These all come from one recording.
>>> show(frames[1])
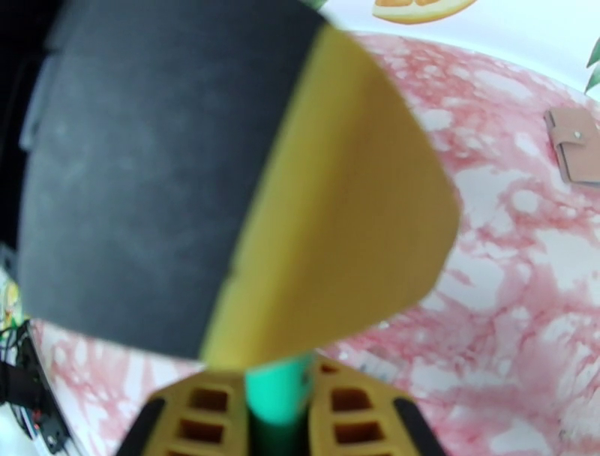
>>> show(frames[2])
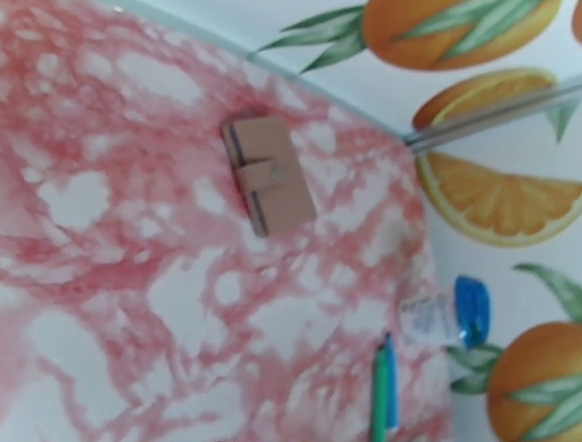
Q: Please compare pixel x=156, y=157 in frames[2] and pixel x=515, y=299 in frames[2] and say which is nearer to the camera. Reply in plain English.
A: Pretty sure it's pixel x=156, y=157 in frames[2].
